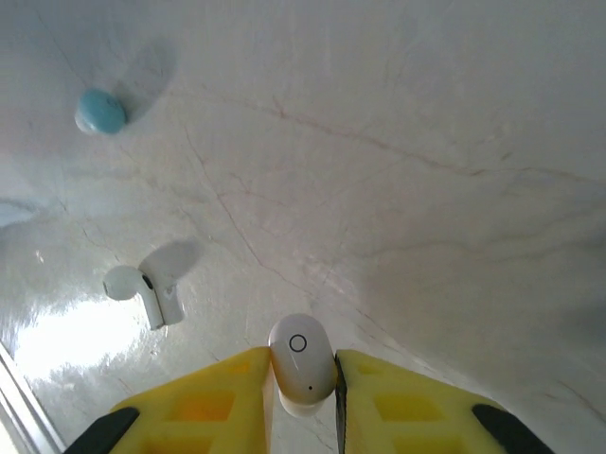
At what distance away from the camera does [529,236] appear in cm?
8.6

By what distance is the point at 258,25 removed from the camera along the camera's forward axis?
0.12m

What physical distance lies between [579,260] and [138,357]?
18.2cm

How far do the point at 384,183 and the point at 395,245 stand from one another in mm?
17

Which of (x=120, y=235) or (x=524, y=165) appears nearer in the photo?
(x=524, y=165)

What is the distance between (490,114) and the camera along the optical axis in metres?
0.09

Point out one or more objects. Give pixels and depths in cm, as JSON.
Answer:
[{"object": "white earbud", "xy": [303, 358], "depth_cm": 8.6}]

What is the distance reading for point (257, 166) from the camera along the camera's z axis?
0.13m

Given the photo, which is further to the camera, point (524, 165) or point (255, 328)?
point (255, 328)

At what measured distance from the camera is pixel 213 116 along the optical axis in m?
0.13

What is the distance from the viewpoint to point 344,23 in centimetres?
10.3

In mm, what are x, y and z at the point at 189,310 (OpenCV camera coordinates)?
(-46, 35, 156)

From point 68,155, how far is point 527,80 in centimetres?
20.2

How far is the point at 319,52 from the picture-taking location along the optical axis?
4.26 inches

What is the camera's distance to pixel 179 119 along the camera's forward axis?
14.3cm

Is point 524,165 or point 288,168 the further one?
point 288,168

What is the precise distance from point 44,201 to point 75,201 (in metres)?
0.03

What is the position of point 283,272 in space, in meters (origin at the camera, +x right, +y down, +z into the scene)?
(-0.005, 0.015, 0.126)
